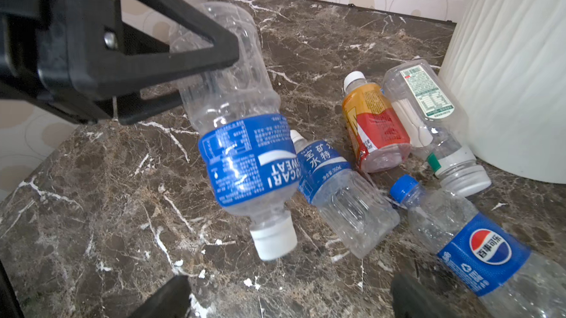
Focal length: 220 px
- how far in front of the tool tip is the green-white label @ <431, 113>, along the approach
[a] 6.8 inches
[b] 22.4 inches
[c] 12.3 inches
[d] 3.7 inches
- a
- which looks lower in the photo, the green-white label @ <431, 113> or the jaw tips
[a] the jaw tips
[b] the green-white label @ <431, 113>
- a
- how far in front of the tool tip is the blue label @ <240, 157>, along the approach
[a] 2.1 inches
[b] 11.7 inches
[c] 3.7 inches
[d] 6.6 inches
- a
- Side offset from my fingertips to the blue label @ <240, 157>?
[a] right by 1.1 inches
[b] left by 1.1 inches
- b
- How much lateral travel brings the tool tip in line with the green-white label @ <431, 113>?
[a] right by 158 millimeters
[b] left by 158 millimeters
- a
